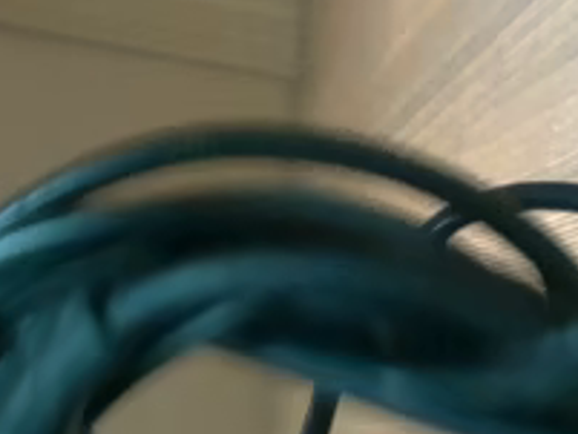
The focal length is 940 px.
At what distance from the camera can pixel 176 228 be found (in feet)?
0.243

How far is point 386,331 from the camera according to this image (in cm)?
7.6

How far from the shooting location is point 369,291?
7.5cm

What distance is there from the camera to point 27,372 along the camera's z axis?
77 mm

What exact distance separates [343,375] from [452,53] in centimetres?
47.1

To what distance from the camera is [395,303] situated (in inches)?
2.96

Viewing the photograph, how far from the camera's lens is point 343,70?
2.519 ft

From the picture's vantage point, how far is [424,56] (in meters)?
0.577

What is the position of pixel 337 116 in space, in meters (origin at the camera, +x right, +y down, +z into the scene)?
(0.040, -0.078, 0.759)

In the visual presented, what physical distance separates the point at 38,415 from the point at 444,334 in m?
0.034

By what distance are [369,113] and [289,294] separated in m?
0.608

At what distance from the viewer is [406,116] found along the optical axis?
59.3 centimetres

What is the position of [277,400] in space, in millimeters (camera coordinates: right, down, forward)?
(-11, 176, 879)

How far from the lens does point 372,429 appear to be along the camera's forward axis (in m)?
0.580

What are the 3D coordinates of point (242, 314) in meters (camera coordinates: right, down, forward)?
(-0.004, 0.008, 0.075)
